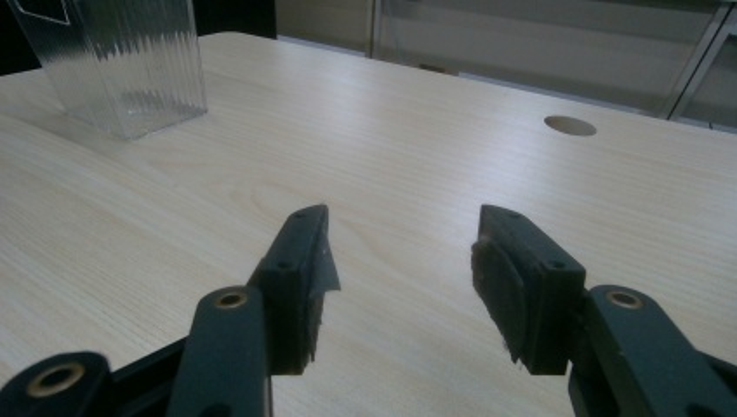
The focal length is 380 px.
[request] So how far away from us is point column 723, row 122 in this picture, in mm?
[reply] About 1304 millimeters
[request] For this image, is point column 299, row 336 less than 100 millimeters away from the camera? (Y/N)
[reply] Y
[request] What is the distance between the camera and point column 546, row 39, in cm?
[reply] About 141.3 centimeters
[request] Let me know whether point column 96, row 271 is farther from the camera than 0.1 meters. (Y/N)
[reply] Y
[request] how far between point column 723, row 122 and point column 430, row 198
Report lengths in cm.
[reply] About 161.3 centimeters
